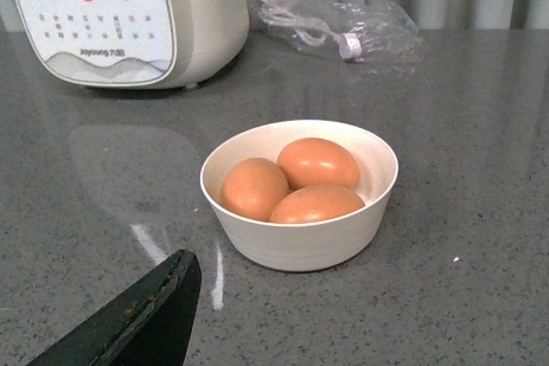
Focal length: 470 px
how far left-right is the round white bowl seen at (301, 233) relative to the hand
Left: 3.0 cm
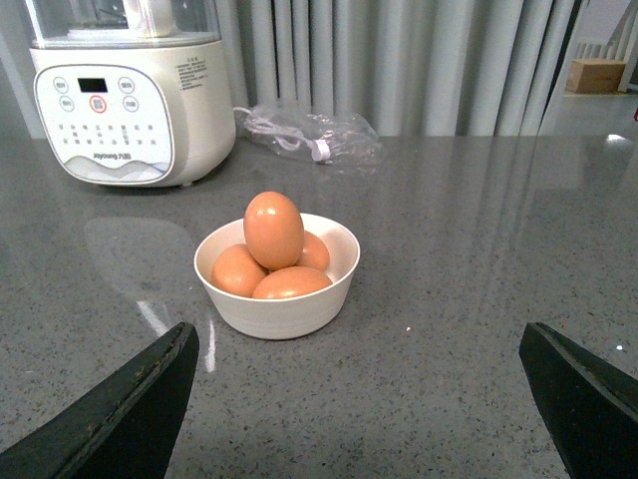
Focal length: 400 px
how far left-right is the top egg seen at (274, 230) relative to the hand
Left: 3.8 cm
